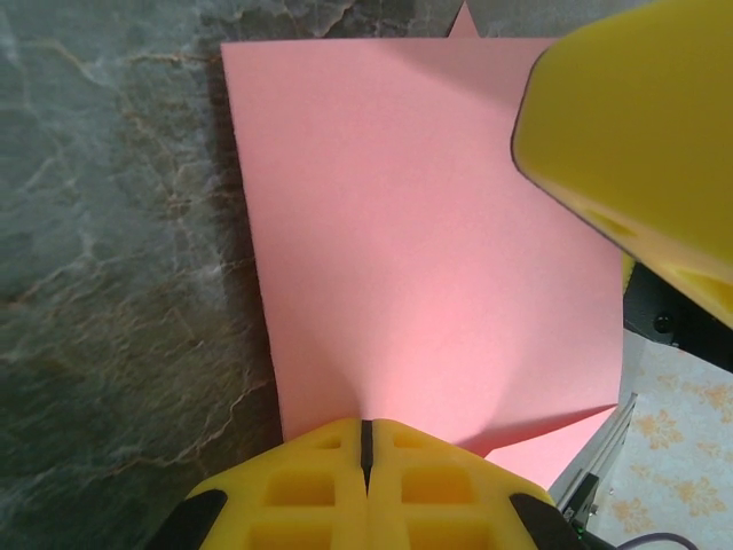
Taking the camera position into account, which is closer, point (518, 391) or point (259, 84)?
point (259, 84)

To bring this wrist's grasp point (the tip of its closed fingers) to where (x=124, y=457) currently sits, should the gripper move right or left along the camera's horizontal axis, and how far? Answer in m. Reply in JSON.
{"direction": "left", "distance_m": 0.037}

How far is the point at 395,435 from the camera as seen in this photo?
0.270 ft

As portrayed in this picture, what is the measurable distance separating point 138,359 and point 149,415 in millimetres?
10

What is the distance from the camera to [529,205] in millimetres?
109

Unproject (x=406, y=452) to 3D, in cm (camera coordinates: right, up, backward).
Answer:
(0.8, -2.9, -7.5)

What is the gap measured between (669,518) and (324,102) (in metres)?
0.764

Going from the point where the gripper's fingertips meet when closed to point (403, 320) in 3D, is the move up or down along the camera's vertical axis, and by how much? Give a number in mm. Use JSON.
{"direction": "up", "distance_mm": 25}

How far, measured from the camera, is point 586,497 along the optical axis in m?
0.431

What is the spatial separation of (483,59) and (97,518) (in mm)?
106

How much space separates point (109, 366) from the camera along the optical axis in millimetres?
63

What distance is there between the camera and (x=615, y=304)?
0.414ft

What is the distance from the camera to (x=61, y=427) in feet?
0.198

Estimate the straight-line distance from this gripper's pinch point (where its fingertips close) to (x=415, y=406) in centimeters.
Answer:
1.8

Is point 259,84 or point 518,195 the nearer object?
point 259,84

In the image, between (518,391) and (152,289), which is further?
(518,391)

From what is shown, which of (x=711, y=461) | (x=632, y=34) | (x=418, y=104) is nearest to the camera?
(x=632, y=34)

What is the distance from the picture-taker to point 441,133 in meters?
0.091

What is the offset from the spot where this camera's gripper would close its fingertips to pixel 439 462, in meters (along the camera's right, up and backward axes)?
(0.011, 0.005, 0.022)

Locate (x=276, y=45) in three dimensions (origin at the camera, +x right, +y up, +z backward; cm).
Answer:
(-1.3, 3.5, -6.8)

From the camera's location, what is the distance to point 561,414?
134mm

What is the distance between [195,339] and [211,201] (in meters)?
0.022

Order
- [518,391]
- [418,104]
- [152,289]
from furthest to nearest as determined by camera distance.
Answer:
[518,391] → [418,104] → [152,289]

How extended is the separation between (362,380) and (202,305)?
38 mm

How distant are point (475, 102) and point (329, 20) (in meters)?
0.034

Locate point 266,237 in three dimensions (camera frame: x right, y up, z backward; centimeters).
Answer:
(-1.6, 0.6, -7.6)

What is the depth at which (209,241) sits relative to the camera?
0.070 metres
